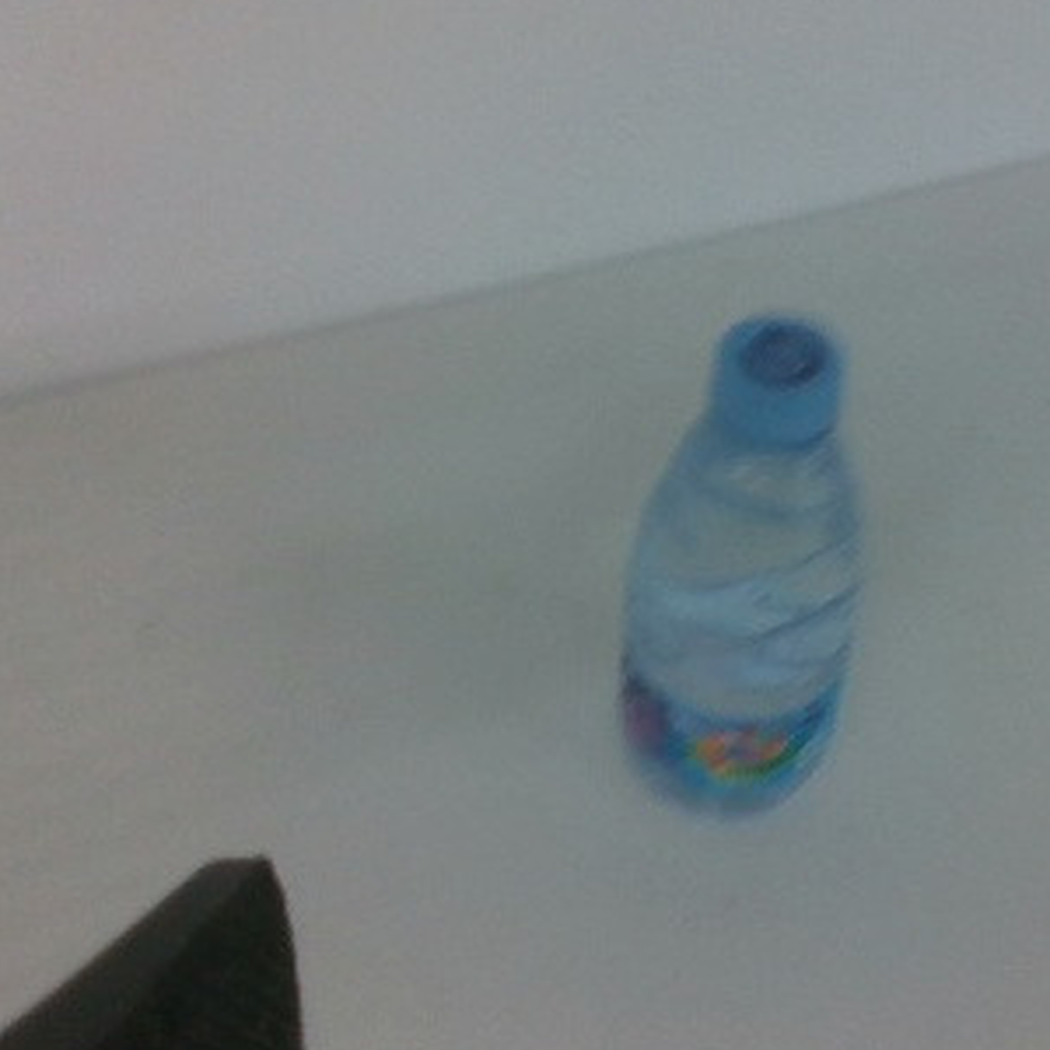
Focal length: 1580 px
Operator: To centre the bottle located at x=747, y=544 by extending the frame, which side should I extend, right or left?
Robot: right
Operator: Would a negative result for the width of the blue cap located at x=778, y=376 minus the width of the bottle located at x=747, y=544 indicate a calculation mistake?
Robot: no
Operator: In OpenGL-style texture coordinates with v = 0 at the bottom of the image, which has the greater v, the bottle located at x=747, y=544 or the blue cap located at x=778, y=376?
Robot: the blue cap
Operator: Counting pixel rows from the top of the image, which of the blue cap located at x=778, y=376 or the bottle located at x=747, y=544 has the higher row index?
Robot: the bottle
